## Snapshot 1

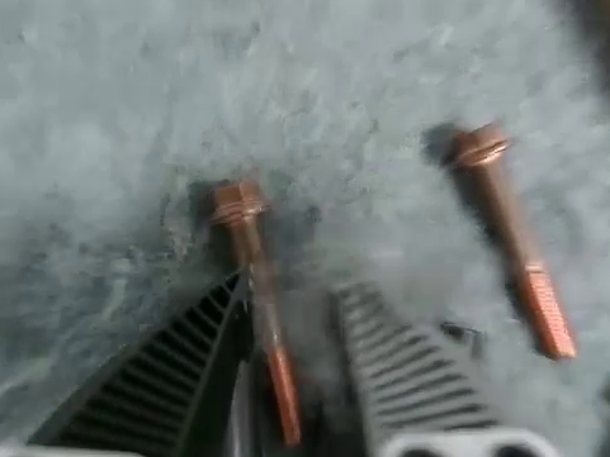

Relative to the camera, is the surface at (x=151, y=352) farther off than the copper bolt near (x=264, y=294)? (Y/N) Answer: N.
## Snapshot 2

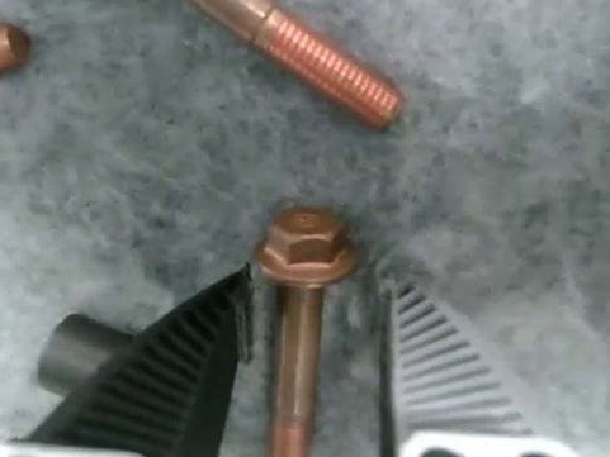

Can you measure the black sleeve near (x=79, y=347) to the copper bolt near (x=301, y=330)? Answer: 2.0 inches.
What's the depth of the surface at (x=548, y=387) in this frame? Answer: 4.8 inches.
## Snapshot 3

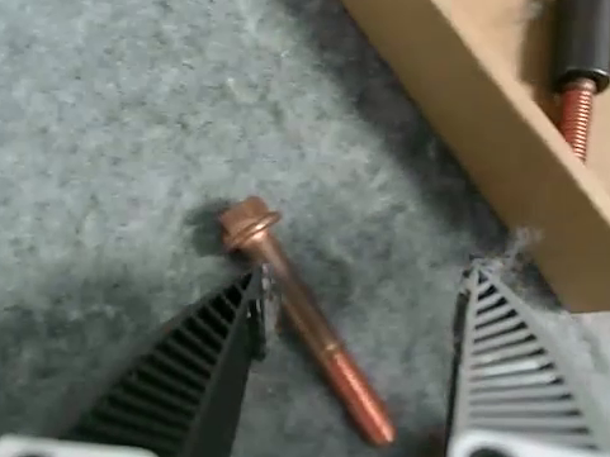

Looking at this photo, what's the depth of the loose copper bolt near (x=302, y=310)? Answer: 6.0 inches.
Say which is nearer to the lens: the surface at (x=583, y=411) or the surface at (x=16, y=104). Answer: The surface at (x=583, y=411).
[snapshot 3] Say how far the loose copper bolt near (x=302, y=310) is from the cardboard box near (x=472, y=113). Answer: 2.8 inches.
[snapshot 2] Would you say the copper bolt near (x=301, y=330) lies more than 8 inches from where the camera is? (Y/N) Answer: N.
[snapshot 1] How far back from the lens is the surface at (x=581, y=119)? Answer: 7.6 inches.
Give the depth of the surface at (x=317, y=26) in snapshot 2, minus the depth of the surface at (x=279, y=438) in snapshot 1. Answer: -2.3 inches.
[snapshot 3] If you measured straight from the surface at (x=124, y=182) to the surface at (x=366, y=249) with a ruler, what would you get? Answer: 2.8 inches.
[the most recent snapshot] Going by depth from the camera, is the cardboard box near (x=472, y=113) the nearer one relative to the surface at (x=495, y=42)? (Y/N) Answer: Y.
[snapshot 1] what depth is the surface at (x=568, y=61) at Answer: 7.7 inches.
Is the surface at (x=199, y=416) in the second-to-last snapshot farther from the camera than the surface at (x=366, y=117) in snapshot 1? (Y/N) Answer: N.
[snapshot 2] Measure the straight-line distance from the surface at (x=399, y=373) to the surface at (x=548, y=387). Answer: 1.7 inches.
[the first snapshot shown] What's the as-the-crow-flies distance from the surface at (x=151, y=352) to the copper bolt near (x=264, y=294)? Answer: 2.3 inches.
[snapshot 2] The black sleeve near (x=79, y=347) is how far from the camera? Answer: 5.0 inches.
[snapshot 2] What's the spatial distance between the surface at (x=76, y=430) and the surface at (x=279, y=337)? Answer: 1.9 inches.
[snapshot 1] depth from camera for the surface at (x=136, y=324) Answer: 6.2 inches.
